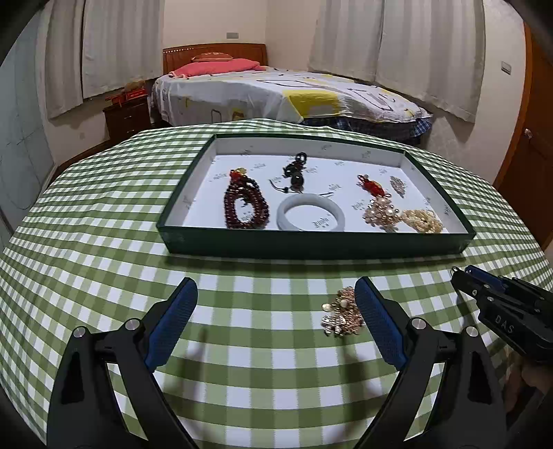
the spot at pixel <443, 260> observed depth: 18.1 cm
the spot at pixel <115, 335> depth estimate: 5.5 cm
the spot at pixel <146, 84> or the spot at pixel <422, 102> nearer camera: the spot at pixel <422, 102>
the spot at pixel <369, 95> camera distance: 91.5 cm
